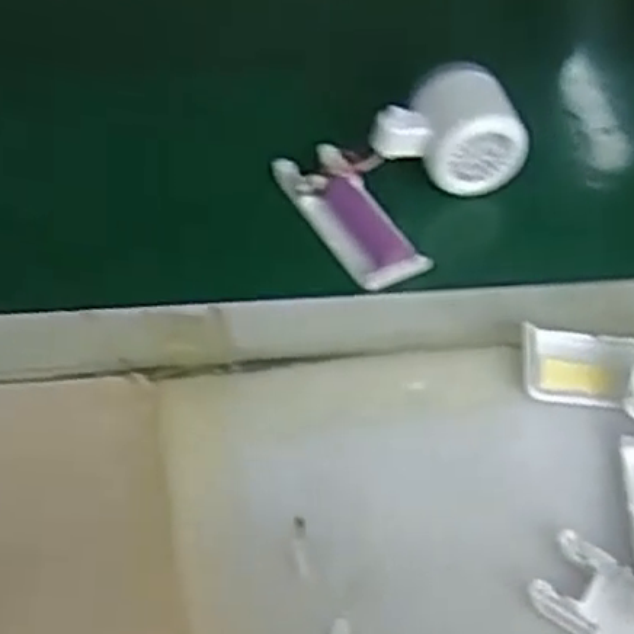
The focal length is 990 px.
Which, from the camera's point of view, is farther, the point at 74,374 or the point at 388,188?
the point at 388,188

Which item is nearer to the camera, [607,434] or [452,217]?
[607,434]

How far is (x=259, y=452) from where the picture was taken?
17.98 inches

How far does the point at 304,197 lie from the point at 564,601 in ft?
0.886

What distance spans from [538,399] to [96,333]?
0.220 m

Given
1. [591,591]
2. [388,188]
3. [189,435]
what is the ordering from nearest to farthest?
1. [591,591]
2. [189,435]
3. [388,188]

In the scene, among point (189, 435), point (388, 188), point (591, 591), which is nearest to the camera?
point (591, 591)

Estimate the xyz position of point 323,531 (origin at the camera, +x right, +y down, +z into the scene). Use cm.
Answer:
(0.3, 9.5, 43.5)

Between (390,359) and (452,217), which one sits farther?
(452,217)

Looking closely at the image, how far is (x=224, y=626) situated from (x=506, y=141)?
314mm

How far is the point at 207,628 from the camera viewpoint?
40.6 cm

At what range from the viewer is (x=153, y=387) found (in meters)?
0.476

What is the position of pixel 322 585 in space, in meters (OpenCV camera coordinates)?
(0.002, 0.115, 0.419)

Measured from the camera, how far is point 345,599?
416mm

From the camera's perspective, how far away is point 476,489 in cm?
45.2

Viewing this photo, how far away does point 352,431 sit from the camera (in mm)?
468

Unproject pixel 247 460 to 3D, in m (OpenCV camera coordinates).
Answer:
(-0.032, 0.066, 0.454)

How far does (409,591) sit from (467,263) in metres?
0.254

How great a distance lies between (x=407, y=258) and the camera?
535 mm

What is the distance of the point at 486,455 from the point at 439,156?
0.187 m

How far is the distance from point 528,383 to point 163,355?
0.587ft

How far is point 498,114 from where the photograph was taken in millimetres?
561

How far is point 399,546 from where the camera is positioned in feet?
1.428
